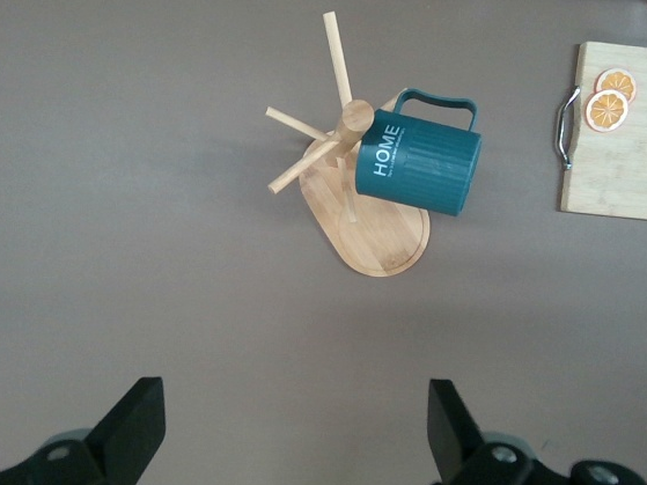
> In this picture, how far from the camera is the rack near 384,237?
62.8 centimeters
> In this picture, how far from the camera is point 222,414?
64.3 centimeters
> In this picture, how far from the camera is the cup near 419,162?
38.2 centimeters
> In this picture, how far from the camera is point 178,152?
61.2 centimeters
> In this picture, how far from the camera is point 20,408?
62.7 centimeters
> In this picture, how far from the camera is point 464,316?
65.1 centimeters
